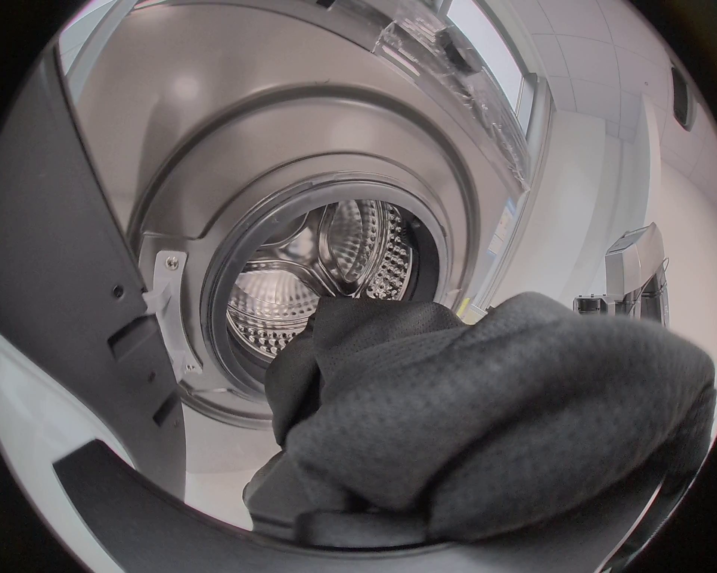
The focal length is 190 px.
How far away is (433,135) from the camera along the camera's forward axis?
15.5 centimetres

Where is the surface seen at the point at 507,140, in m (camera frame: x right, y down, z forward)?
(0.209, -0.205, 0.188)

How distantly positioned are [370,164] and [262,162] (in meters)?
0.09

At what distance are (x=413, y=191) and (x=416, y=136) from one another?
0.05 metres

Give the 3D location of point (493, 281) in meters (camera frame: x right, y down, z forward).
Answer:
(1.402, -0.051, 1.777)

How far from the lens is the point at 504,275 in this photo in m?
1.92

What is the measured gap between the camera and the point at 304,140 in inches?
4.64

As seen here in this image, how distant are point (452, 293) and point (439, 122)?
26.2 cm

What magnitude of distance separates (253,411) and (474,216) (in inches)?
16.57

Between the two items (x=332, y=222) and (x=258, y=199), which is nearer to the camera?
(x=258, y=199)

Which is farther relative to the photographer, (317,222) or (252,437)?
(317,222)

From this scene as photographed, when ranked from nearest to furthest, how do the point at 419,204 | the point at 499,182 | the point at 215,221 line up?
the point at 215,221
the point at 419,204
the point at 499,182

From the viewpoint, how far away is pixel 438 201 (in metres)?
0.21

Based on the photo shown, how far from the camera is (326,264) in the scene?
0.50 meters

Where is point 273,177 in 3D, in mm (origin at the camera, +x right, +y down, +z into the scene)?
(-61, -78, 121)

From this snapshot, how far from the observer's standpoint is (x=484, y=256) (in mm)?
310

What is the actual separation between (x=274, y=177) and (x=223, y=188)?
0.121ft

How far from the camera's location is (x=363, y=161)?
0.481ft

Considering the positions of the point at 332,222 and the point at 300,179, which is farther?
the point at 332,222

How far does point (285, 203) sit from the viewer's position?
0.13 metres

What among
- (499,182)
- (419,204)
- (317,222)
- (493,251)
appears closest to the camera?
(419,204)

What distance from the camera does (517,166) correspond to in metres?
0.22

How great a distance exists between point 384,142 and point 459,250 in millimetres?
196
